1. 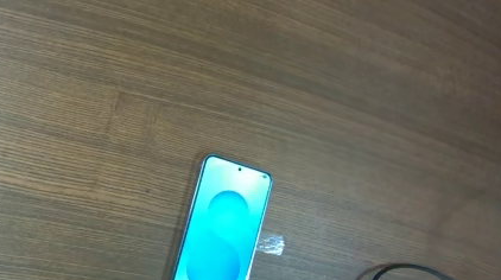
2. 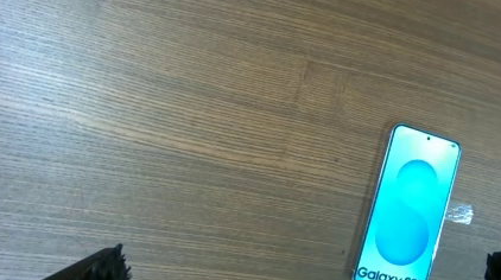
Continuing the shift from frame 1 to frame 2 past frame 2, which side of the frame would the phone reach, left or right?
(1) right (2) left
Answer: 1
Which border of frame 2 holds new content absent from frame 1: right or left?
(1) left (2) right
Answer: 1
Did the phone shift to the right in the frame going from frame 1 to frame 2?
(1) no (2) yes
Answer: 2
